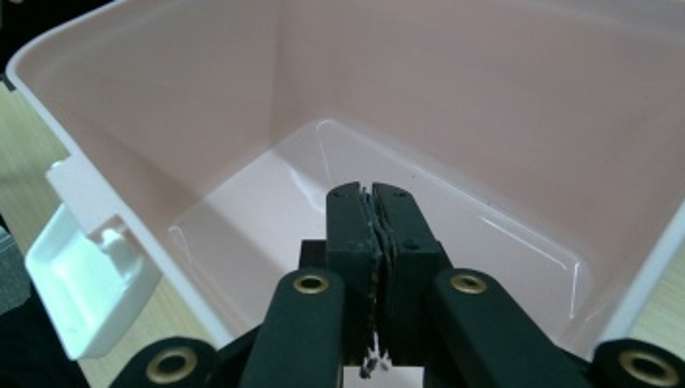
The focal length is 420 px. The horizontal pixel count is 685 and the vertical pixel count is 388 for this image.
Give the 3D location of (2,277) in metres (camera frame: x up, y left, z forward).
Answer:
(-0.217, 0.887, 1.054)

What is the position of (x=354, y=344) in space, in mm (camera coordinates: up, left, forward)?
(-29, -2, 81)

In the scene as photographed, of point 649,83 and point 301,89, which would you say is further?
point 301,89

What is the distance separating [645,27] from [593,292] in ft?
0.389

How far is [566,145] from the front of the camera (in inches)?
7.08

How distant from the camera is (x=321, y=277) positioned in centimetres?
7.4

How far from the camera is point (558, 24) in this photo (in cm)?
15.5

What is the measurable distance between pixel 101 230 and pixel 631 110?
6.78 inches

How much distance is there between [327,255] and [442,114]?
0.163m

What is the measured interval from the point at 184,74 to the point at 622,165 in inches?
8.11

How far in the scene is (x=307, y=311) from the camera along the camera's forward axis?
6.5 centimetres

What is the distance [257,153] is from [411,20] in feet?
0.444

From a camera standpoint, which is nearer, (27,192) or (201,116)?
(201,116)

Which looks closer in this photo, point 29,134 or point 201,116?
point 201,116

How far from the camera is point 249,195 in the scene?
268 millimetres

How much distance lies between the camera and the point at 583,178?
0.182m

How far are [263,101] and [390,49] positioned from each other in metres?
0.088

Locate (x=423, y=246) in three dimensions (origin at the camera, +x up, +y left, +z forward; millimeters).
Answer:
(-10, -15, 81)

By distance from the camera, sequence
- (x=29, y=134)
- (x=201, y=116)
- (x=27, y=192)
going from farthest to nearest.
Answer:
(x=29, y=134), (x=27, y=192), (x=201, y=116)

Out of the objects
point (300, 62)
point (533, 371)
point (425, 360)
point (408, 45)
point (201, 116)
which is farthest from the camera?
point (300, 62)

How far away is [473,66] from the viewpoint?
19.2 cm

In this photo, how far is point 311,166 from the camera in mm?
278

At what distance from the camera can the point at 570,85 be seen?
164mm
